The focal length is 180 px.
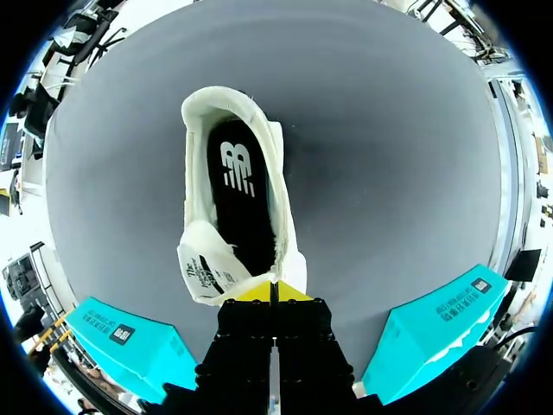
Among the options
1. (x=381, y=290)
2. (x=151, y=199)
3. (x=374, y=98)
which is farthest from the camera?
(x=381, y=290)

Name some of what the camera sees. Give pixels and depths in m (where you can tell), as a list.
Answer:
- black insole (238, 185): 0.181 m
- tongue (206, 264)

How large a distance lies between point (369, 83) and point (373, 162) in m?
0.122

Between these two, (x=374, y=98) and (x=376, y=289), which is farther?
(x=376, y=289)

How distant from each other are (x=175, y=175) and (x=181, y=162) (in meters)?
0.019

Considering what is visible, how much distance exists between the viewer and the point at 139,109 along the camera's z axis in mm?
197

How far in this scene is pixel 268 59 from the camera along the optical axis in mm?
186

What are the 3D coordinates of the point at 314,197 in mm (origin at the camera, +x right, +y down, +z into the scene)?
(47, -17, 219)

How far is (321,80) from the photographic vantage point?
19.1cm

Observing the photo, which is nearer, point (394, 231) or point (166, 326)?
point (394, 231)

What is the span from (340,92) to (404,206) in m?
0.185

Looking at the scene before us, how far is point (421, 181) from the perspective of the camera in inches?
8.32

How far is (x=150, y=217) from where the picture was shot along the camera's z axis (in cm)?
22.8

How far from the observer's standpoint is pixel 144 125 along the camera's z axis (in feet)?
0.666

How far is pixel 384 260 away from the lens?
0.768 feet

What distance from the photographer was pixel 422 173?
20.9 centimetres

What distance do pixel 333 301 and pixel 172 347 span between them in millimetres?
309

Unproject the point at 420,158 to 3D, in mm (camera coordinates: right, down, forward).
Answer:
(222, -81, 205)
